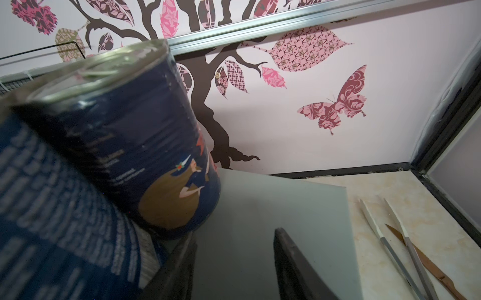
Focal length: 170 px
Do I correct left or right to get aligned with the can lid at 112,68? Left for the can lid at 112,68.
The gripper must shift which way to line up with the dark can at 111,108, left or right? left
How much does the wrist need to advance for the fingertips to be even with the can lid at 112,68? Measure in cm. Close to 1.3 cm.
What's the vertical misalignment between the gripper heading and the dark can at 111,108, seen in the wrist cam? Measure in cm. Just 6.9 cm up.
